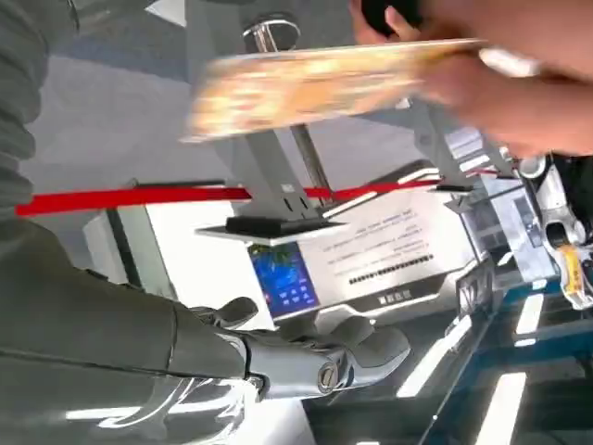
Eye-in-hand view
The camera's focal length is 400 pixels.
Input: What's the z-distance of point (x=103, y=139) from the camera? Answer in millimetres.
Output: That's 2409 millimetres.
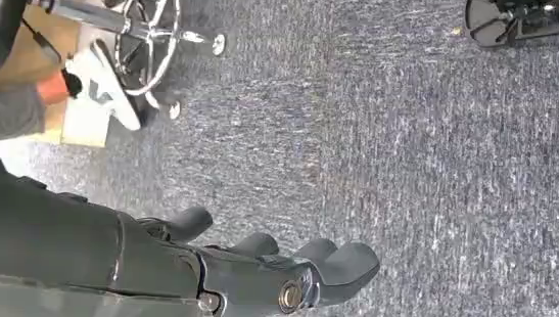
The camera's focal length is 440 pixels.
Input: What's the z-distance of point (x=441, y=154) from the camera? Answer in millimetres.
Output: That's 606 millimetres.
